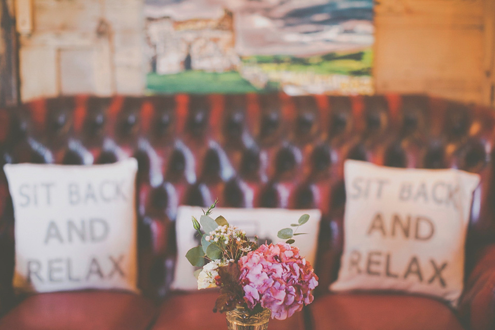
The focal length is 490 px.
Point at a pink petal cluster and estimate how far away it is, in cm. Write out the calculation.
Location: (277, 279)
Edge pixels: (242, 257), (311, 301)
Span in pixels = √((311 - 242)² + (301 - 257)²) = 82 px
Physical span ≈ 16.2 cm
Depth = focal length × physical span / span in pixels = 490 × 16.2 / 82 = 96.8 cm
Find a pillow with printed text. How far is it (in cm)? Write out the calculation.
Location: (405, 229)
Edge pixels: (369, 289), (442, 169)
Span in pixels = √((442 - 369)² + (289 - 169)²) = 140 px
Physical span ≈ 42.0 cm
Depth = focal length × physical span / span in pixels = 490 × 42.0 / 140 = 147.0 cm
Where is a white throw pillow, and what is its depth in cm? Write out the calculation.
Location: (252, 229)
Edge pixels: (178, 245), (320, 218)
Span in pixels = √((320 - 178)² + (245 - 218)²) = 145 px
Physical span ≈ 44.5 cm
Depth = focal length × physical span / span in pixels = 490 × 44.5 / 145 = 150.4 cm
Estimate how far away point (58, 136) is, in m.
1.645
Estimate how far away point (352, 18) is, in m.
2.000
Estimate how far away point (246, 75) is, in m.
2.057
